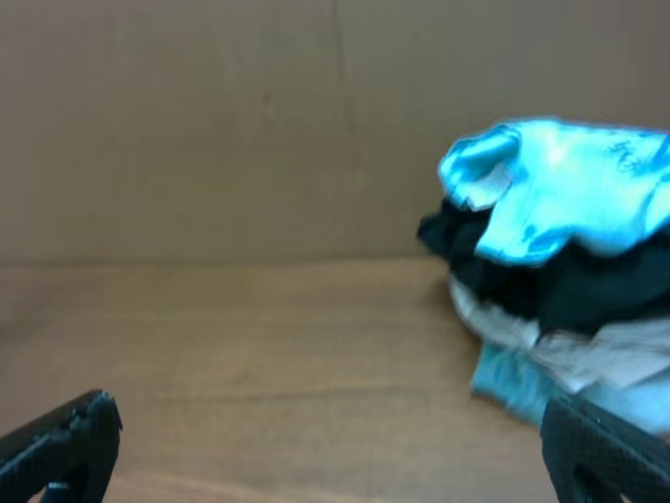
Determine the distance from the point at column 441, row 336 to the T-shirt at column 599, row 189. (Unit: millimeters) ~220 millimeters
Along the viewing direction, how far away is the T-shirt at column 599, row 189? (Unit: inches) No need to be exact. Depth: 13 inches.
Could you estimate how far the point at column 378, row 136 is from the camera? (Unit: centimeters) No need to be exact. Looks like 58 centimeters.
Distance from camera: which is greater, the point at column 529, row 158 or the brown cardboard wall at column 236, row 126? It would be the brown cardboard wall at column 236, row 126.
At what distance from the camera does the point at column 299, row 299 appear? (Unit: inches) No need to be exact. It's 24 inches away.
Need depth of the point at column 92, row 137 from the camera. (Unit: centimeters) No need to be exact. Roughly 66 centimeters from the viewpoint.
